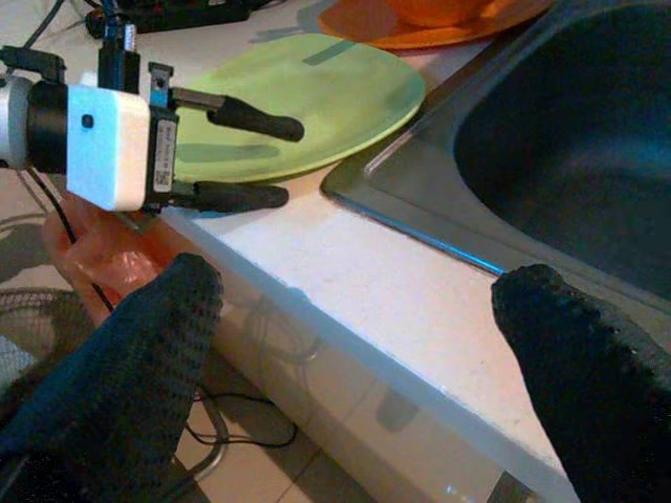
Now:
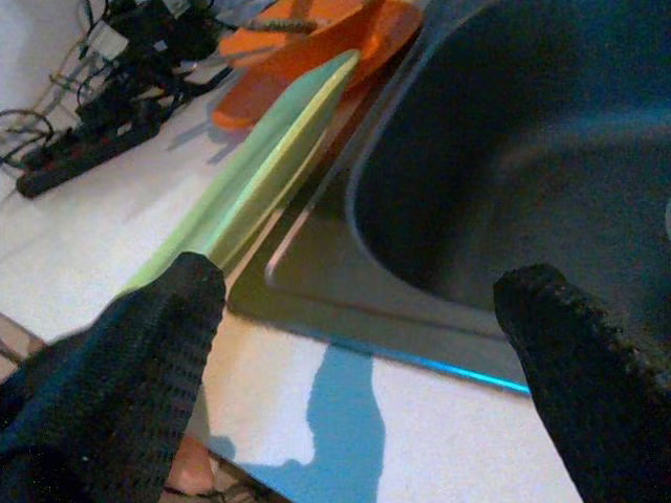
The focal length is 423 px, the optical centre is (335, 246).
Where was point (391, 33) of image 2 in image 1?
[524, 0]
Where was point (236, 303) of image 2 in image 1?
[331, 188]
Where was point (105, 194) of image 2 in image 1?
[184, 57]
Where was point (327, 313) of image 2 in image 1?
[425, 217]
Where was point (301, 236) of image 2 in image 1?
[403, 150]
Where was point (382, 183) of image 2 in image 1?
[475, 134]
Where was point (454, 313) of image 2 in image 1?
[545, 248]
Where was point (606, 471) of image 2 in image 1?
on the gripper
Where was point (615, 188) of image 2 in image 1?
[659, 216]
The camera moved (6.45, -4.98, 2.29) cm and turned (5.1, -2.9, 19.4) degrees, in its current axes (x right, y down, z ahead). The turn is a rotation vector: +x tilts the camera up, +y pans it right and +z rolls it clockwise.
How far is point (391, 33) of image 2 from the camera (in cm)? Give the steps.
Match in image 1: (524, 0)
Lens distortion: small
With the camera's turn undone = (524, 0) rotated by (-5.1, 2.9, -19.4) degrees = (455, -6)
Disparity in x = 455 − 391 = 64 px
Pixels from centre = 455 − 335 = 120 px
Depth = (focal length × move right − pixels from centre × move ahead) / disparity = (423 × 6.45 − 120 × 2.29) / 64 = (2728.35 − 274.8) / 64 = 2453.55 / 64 = 38.3 cm
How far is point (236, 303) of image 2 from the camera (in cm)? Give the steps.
Match in image 1: (331, 188)
Lens distortion: small
With the camera's turn undone = (331, 188) rotated by (-5.1, 2.9, -19.4) degrees = (339, 226)
Disparity in x = 339 − 236 = 103 px
Pixels from centre = 339 − 335 = 4 px
Depth = (focal length × move right − pixels from centre × move ahead) / disparity = (423 × 6.45 − 4 × 2.29) / 103 = (2728.35 − 9.16) / 103 = 2719.19 / 103 = 26.4 cm
